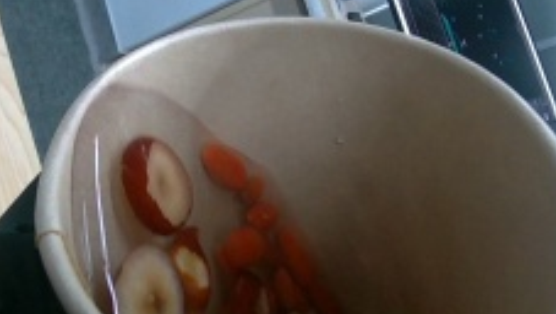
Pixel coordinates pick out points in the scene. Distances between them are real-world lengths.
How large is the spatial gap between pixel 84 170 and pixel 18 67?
1399 mm

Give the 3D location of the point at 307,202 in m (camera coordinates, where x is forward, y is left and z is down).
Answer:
(0.129, -0.007, 0.011)

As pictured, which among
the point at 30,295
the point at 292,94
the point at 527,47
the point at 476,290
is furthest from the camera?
the point at 527,47

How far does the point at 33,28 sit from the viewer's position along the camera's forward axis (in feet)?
4.587

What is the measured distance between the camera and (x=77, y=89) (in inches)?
58.92

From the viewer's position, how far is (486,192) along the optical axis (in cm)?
9.3

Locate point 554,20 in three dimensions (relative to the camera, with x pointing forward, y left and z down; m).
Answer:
(1.933, -0.976, -0.483)

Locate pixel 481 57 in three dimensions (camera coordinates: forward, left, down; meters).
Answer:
(1.738, -0.646, -0.319)

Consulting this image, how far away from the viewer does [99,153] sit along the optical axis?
0.085m

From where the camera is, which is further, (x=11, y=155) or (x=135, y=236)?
(x=11, y=155)

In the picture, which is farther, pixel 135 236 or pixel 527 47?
pixel 527 47

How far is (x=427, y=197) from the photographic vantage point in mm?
106

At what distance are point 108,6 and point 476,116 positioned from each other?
1.694m

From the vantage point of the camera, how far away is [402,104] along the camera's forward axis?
107 mm

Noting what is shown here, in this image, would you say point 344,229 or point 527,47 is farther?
point 527,47

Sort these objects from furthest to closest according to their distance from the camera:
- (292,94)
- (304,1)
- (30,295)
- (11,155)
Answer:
(304,1), (11,155), (292,94), (30,295)

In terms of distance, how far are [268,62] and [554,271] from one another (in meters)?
0.063

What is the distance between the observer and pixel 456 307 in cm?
9.7

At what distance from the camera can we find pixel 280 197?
5.10 inches

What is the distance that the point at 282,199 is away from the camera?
0.426 ft

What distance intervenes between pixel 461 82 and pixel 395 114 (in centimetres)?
1.7

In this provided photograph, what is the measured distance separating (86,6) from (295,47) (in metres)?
1.699
